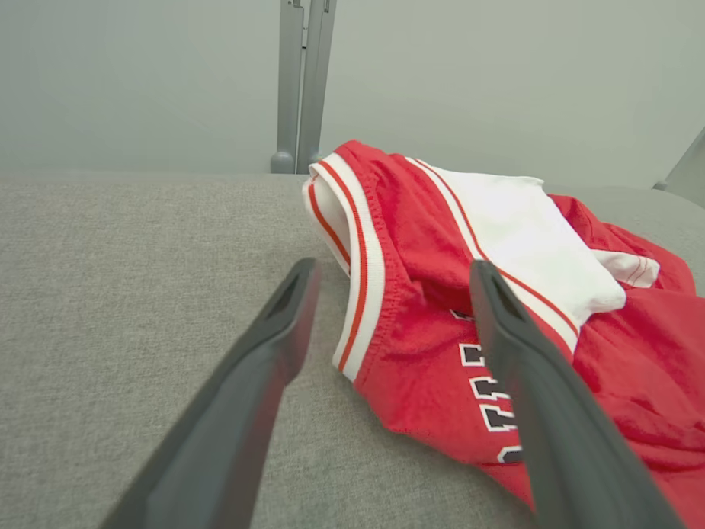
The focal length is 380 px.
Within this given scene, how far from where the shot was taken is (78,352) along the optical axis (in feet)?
0.66

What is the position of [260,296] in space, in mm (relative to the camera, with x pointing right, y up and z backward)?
(-59, -20, -246)

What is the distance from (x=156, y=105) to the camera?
0.57 m

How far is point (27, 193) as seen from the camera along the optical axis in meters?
0.30

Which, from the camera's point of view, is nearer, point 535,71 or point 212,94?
point 212,94

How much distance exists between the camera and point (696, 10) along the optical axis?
0.62 meters

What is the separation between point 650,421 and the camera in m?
0.17

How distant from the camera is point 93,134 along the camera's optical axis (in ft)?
1.90

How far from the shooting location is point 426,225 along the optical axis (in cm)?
19.8

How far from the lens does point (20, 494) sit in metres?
0.16

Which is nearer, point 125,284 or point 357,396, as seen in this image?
point 357,396

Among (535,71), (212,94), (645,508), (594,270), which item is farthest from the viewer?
(535,71)

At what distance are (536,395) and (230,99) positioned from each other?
632 millimetres

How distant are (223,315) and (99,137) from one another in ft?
1.71

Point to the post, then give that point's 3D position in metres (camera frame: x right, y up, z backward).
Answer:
(290, 82), at (-0.098, 0.288, -0.586)

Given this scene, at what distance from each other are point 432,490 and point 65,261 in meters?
0.26

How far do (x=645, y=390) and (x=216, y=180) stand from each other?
367mm

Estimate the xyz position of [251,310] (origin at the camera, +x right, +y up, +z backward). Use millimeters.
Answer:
(-62, -28, -237)
